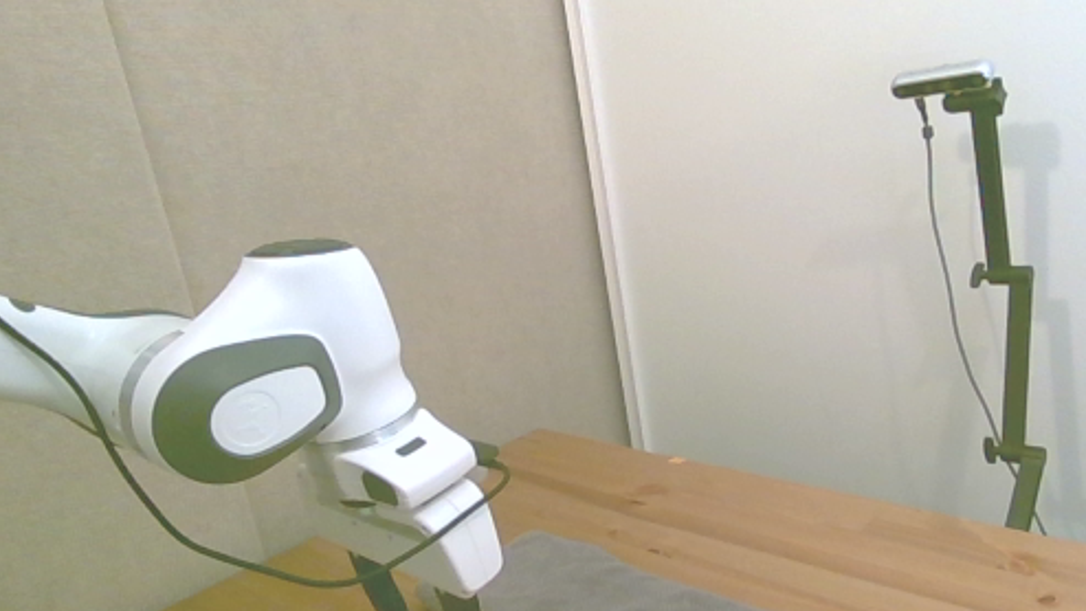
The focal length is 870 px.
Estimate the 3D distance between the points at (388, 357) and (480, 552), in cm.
15.1
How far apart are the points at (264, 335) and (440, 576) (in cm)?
21.1
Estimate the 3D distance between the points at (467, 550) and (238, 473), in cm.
15.6
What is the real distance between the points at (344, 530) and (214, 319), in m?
0.224
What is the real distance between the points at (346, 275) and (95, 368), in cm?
16.7
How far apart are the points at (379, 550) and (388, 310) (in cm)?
19.1
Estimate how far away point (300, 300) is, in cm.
55.8
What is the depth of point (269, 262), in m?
0.559
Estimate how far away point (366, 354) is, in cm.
58.9
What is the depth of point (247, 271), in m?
0.563
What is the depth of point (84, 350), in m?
0.562
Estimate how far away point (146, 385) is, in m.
0.517
